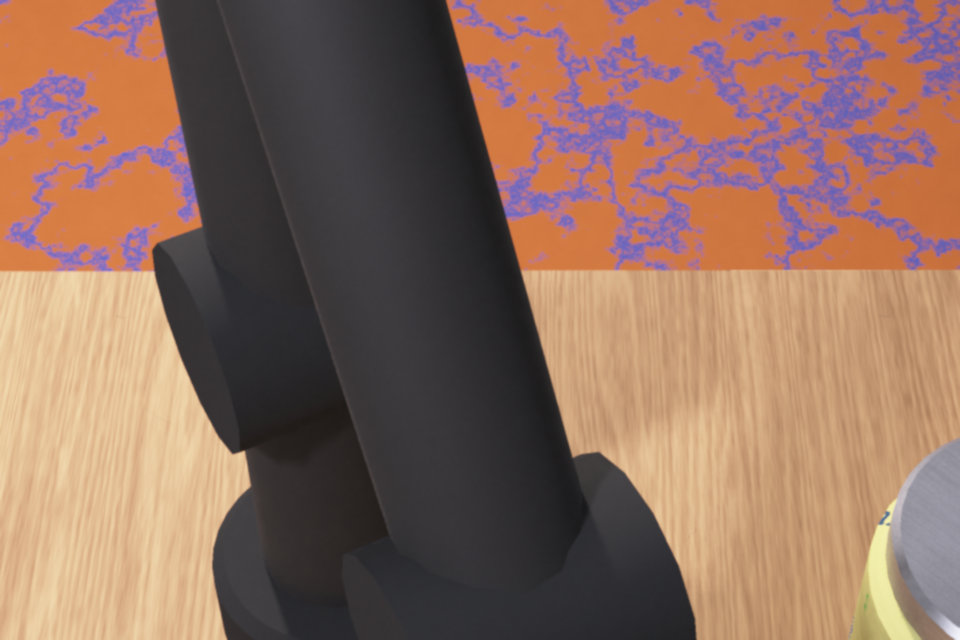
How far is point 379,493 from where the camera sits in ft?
1.374

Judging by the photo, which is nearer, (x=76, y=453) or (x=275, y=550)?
(x=275, y=550)

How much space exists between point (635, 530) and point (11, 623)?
0.255 metres

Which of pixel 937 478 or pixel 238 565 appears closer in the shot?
pixel 937 478

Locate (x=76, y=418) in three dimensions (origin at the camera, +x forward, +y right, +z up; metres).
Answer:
(0.652, -0.136, -0.033)

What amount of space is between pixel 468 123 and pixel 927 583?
0.186m

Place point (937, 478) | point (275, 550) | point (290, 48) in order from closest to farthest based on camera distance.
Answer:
point (290, 48)
point (937, 478)
point (275, 550)

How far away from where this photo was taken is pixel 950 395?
2.144 ft

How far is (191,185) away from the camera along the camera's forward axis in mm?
1975

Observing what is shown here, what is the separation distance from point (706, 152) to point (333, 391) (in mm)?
1556

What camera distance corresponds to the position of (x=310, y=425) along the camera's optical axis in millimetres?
496

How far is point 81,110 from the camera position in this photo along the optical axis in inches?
80.73

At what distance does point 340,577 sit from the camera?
54.9cm

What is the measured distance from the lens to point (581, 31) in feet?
6.968

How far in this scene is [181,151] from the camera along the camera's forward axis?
2008mm

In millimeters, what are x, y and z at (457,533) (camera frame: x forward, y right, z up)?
(409, -5, -45)

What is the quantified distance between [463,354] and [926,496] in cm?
16.8

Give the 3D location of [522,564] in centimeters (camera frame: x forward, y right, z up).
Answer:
(41.3, 0.9, -5.2)

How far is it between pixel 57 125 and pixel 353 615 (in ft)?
5.440

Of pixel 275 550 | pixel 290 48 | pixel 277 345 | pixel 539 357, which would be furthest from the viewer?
pixel 275 550

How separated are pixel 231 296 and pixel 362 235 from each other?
0.287 ft

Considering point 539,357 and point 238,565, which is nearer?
point 539,357

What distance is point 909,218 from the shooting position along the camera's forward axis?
1.931 m
